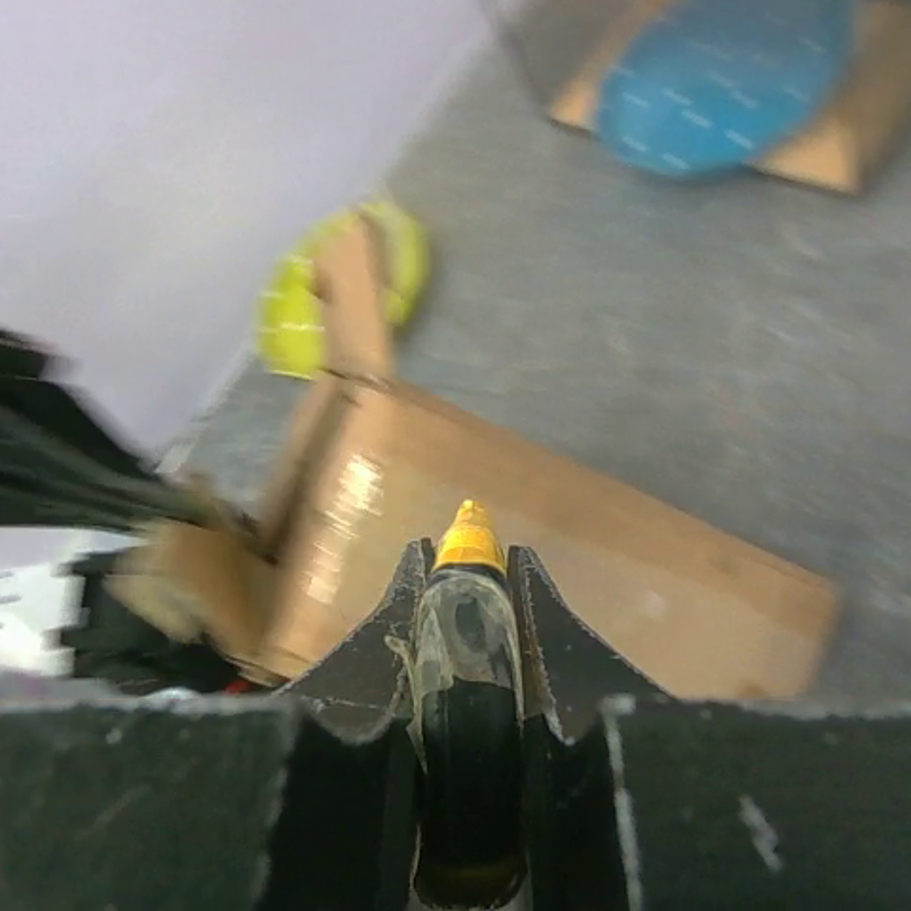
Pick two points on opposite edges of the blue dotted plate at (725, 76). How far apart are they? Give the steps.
Actual size: about 18.2 cm
Edges: (602, 88), (834, 88)
Apparent size = 834 - 602 = 232 px
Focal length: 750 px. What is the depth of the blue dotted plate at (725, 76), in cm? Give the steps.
Depth = focal length * actual size / apparent size = 750 * 18.2 / 232 = 58.8 cm
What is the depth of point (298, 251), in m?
0.776
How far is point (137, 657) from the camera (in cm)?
47.7
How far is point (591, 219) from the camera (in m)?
0.603
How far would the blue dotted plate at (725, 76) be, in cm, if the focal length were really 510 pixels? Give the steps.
Depth = focal length * actual size / apparent size = 510 * 18.2 / 232 = 40.0 cm
